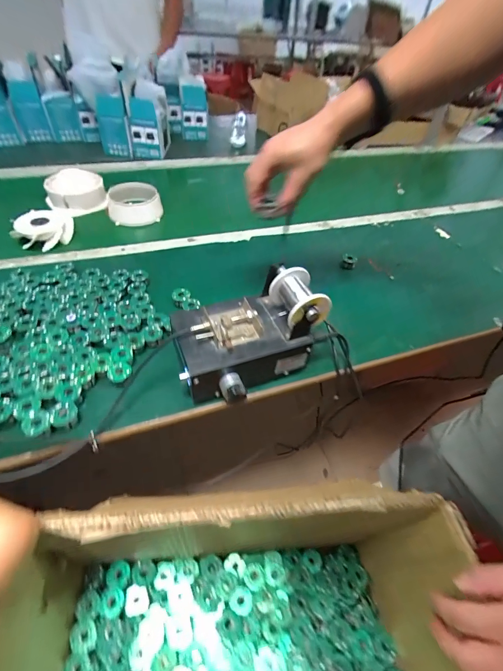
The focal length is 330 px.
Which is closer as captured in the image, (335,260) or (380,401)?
(335,260)

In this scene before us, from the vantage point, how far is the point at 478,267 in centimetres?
82.5

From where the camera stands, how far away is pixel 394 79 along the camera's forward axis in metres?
0.381

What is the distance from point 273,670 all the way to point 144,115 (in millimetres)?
1205

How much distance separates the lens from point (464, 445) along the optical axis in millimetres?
513

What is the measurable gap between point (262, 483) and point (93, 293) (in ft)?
2.826

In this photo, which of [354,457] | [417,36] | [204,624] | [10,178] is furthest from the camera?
[354,457]

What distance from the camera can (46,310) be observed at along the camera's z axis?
532 millimetres

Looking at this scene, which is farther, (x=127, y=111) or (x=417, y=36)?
(x=127, y=111)

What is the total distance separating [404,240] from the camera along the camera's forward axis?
34.15 inches

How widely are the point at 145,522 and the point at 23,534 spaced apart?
4.05 inches

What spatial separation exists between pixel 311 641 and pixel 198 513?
29.3 cm

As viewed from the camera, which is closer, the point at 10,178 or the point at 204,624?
the point at 204,624

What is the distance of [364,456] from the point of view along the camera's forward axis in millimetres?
1170

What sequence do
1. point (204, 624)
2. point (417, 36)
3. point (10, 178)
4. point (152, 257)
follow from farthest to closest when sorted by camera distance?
point (10, 178)
point (152, 257)
point (204, 624)
point (417, 36)

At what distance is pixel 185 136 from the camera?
46.33 inches

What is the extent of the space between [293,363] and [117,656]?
450mm

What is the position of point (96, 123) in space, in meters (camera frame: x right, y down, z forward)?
(-0.465, -0.634, 0.977)

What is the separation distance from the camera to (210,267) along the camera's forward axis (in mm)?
725

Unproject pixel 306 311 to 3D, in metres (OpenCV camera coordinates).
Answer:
(0.072, -0.031, 0.428)

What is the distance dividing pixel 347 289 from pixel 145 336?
0.431 metres

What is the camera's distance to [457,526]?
34.7cm

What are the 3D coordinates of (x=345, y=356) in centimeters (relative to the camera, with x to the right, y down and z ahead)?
(15.4, 3.4, 53.2)
